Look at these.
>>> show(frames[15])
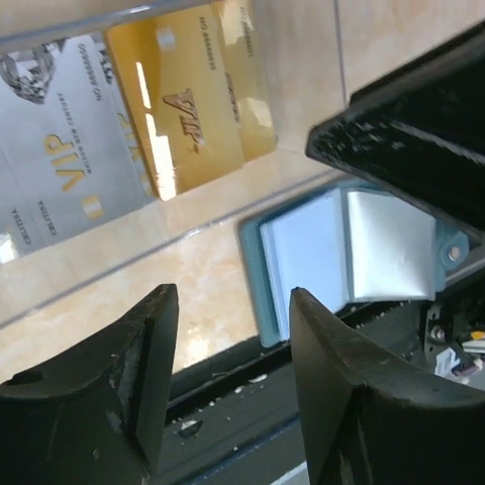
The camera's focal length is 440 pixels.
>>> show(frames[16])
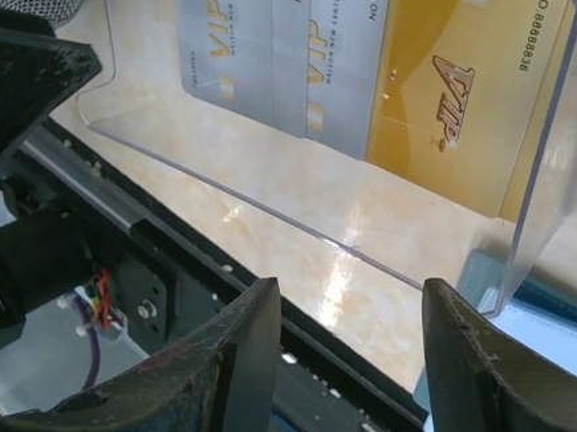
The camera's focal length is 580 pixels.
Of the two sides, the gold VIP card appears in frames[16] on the right.
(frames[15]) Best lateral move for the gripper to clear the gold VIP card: right.
